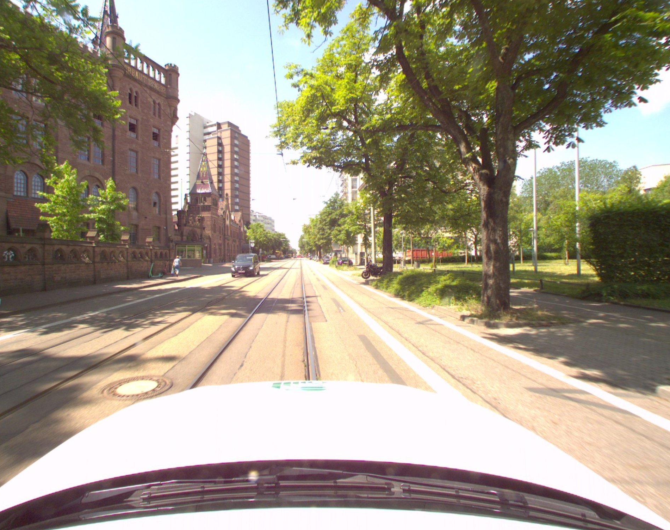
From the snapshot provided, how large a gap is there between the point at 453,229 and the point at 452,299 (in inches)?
572

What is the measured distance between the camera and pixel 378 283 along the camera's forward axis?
1846 cm

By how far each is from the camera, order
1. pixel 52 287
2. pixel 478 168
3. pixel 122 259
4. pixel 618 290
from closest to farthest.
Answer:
pixel 478 168 → pixel 618 290 → pixel 52 287 → pixel 122 259

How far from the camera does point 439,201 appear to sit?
1966 centimetres

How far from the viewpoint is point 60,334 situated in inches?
255

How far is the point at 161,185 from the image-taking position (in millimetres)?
35880

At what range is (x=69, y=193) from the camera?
16833 millimetres

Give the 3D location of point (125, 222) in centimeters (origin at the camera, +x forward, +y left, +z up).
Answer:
(3159, 2094, 417)

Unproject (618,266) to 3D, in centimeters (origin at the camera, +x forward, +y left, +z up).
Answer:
(1195, -879, 0)

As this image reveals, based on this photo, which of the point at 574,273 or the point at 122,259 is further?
the point at 574,273

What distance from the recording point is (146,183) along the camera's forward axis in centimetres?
3383

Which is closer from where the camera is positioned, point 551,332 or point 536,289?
point 551,332

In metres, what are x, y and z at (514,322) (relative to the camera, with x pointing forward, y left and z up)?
(8.21, -3.90, -1.25)

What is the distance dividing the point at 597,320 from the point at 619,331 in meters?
1.04

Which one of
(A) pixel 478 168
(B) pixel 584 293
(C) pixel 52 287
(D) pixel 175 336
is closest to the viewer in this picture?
(D) pixel 175 336

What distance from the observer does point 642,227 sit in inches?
465

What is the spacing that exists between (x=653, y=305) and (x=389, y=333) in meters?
7.76

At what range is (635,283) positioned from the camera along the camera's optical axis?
11855 millimetres

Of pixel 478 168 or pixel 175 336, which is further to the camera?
pixel 478 168

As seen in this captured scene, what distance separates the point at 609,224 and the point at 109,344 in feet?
46.5

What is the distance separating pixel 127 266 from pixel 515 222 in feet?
105

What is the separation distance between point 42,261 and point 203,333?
1174 centimetres

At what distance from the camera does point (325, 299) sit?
12184mm
